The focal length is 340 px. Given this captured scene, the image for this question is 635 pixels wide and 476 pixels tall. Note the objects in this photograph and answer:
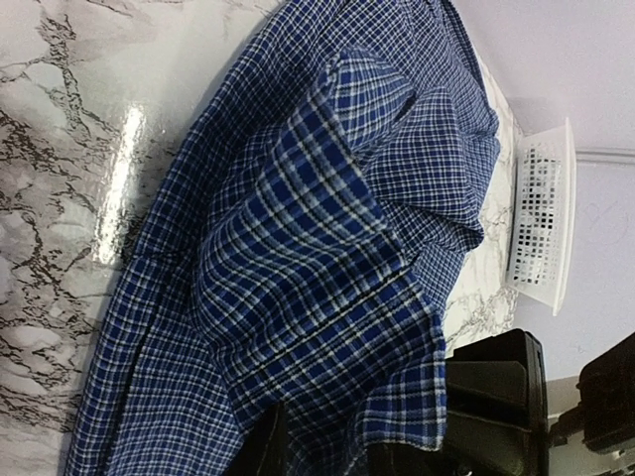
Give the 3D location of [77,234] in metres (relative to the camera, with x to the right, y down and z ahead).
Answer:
(-0.099, -0.004, 0.110)

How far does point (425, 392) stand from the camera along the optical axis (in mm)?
83

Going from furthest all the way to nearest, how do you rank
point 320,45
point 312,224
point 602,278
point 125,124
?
point 602,278, point 320,45, point 125,124, point 312,224

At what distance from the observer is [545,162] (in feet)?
1.57

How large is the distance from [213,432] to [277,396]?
8.2cm

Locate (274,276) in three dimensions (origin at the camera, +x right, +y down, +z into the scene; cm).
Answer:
(-1.5, 1.0, 10.1)

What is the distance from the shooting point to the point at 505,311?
58.3 centimetres

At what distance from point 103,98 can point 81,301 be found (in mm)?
85

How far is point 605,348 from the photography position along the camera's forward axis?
1.760 ft

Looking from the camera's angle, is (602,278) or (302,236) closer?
(302,236)

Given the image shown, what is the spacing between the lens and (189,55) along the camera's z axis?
0.13 m

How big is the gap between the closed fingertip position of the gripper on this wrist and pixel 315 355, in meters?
0.02

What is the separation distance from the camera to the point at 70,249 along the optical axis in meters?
0.11

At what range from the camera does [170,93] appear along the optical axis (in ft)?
0.42

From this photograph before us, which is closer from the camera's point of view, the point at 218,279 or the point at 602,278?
the point at 218,279

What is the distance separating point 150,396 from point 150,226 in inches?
2.93

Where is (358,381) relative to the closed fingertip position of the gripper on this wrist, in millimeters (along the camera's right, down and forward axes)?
(10, -12, 3)

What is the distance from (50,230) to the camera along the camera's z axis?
101mm

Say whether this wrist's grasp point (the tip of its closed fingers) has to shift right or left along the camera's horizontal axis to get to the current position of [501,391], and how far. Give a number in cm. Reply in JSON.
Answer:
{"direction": "right", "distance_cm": 6.9}

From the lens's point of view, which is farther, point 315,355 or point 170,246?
point 170,246

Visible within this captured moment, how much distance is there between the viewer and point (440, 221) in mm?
220

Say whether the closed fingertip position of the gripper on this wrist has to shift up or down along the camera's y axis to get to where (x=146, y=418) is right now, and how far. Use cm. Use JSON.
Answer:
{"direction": "down", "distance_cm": 2.5}

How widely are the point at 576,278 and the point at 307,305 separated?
783mm

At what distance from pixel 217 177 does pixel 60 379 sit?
4.57 inches

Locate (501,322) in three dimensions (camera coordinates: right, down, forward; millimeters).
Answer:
(342, 150, 571)

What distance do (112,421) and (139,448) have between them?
24 mm

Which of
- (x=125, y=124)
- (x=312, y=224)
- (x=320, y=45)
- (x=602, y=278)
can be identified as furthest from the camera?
(x=602, y=278)
